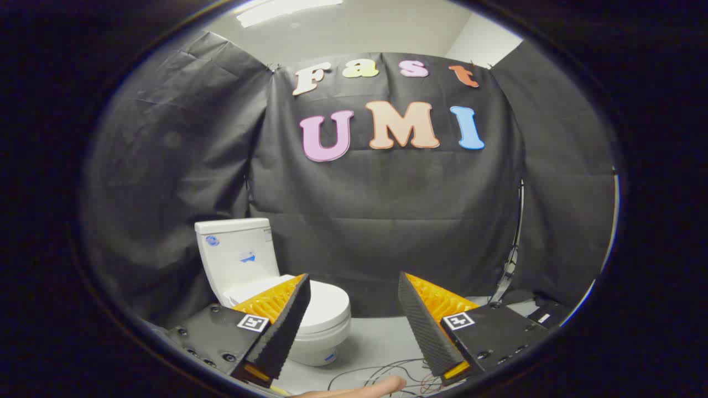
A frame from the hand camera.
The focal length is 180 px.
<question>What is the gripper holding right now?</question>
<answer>Nothing</answer>
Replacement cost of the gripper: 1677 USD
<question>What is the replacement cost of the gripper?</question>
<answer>1677 USD</answer>
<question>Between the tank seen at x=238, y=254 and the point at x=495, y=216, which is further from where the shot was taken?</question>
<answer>the point at x=495, y=216</answer>
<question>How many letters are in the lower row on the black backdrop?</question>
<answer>There are three letters in the lower row.</answer>
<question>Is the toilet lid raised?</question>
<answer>No, the lid is down.</answer>
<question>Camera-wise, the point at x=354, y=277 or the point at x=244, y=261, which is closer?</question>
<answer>the point at x=244, y=261</answer>
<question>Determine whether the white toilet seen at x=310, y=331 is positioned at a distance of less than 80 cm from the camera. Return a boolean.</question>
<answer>true</answer>
